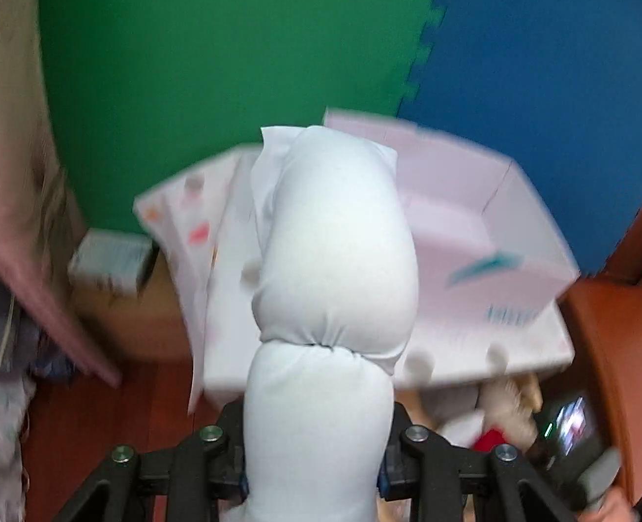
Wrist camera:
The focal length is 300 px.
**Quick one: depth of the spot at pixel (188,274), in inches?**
Somewhere near 17.2 in.

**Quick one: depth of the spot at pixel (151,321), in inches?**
Somewhere near 21.1 in.

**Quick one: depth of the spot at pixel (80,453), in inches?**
Somewhere near 18.5 in.

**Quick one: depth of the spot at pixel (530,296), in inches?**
Somewhere near 10.7 in.

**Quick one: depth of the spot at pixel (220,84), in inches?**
Somewhere near 16.6 in.

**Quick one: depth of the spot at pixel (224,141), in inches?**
Somewhere near 19.8 in.

